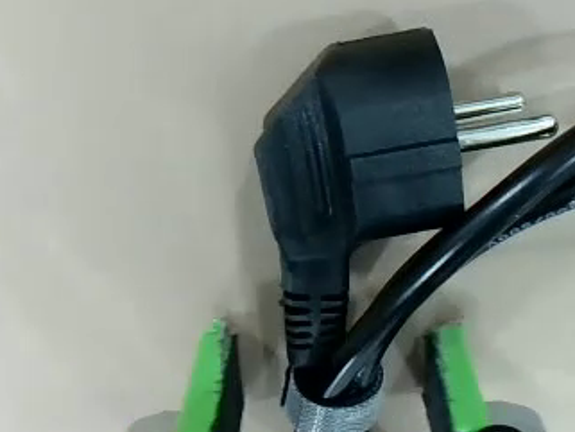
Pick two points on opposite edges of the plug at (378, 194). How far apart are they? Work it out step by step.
Actual size: about 3.5 cm
Edge pixels: (267, 213), (460, 181)
Size in the image = sqrt((460 - 267)^2 + (213 - 181)^2) = 196 px
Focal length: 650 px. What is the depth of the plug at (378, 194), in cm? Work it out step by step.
Distance = focal length * actual size / size in the image = 650 * 3.5 / 196 = 11.6 cm
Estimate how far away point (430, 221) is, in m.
0.113
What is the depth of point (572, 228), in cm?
14.3
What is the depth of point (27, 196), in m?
0.142
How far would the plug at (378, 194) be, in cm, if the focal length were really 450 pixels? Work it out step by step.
Distance = focal length * actual size / size in the image = 450 * 3.5 / 196 = 8.0 cm
